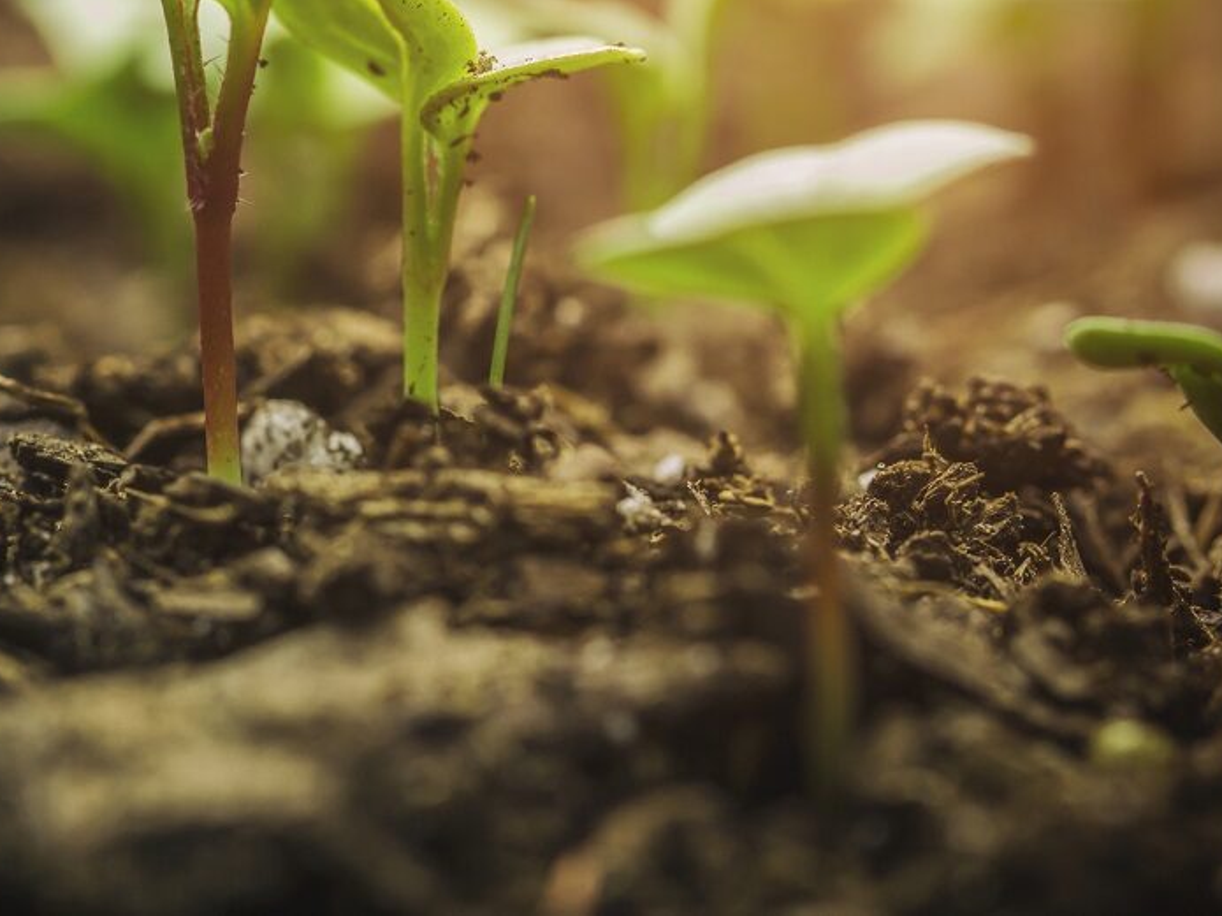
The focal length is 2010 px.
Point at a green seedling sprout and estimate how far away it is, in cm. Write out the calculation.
Position in the image: (807, 285)
Edges: (807, 148), (823, 792)
Apparent size = √((823 − 807)² + (792 − 148)²) = 644 px
Actual size ≈ 4.0 cm
Distance = focal length × actual size / apparent size = 2010 × 4.0 / 644 = 12.5 cm
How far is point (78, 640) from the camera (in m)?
0.135
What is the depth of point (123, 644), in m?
0.133
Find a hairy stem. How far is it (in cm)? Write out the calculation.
Position in the image: (821, 558)
Edges: (818, 315), (832, 797)
Apparent size = √((832 − 818)² + (797 − 315)²) = 482 px
Actual size ≈ 3.0 cm
Distance = focal length × actual size / apparent size = 2010 × 3.0 / 482 = 12.5 cm
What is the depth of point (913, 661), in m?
0.130
